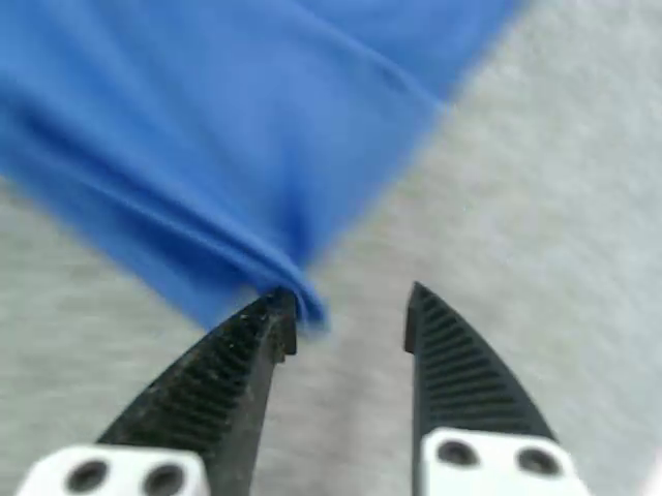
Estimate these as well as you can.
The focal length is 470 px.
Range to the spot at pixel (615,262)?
Around 251 mm.
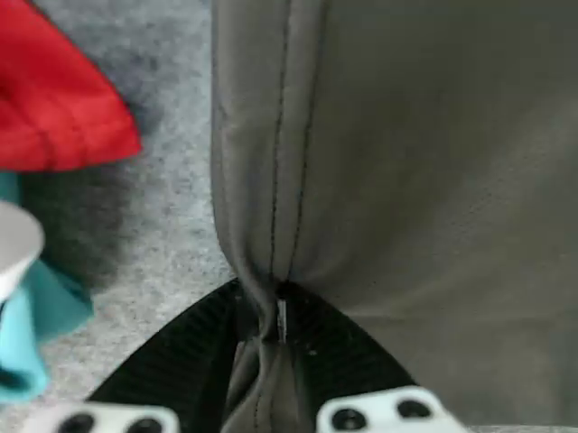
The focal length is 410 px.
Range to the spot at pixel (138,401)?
Around 78 mm.
